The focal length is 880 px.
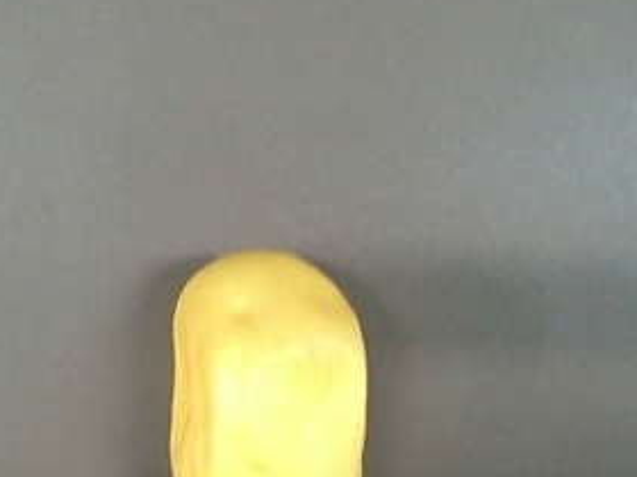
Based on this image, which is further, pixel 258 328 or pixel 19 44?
pixel 19 44

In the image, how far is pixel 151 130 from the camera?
0.281 metres

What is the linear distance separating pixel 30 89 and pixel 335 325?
0.122 meters

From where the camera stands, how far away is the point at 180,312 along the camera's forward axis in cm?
24.7

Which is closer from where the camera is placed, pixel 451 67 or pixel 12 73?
pixel 12 73

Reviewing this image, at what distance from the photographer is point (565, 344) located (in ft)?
0.990

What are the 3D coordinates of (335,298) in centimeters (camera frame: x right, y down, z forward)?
(0.4, 1.8, 25.6)

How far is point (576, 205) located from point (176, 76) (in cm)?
13.6

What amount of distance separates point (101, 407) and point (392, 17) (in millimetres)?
155

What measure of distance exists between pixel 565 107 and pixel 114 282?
0.155 m

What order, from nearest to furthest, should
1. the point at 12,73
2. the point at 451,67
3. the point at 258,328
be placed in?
the point at 258,328
the point at 12,73
the point at 451,67

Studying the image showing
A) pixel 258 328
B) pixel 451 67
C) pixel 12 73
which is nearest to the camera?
pixel 258 328

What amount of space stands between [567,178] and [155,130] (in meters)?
0.134

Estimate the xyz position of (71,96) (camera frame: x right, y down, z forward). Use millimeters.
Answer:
(-78, -44, 278)

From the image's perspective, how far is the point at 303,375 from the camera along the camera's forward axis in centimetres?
23.9

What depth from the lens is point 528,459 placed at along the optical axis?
0.985 ft

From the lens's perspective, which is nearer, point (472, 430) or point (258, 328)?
point (258, 328)

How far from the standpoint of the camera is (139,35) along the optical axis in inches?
11.05

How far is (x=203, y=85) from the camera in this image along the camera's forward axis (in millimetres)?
284

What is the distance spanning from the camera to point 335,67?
290mm

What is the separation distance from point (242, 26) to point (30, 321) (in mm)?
115

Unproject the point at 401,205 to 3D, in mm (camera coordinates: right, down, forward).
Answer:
(26, -10, 293)

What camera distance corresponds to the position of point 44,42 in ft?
0.907
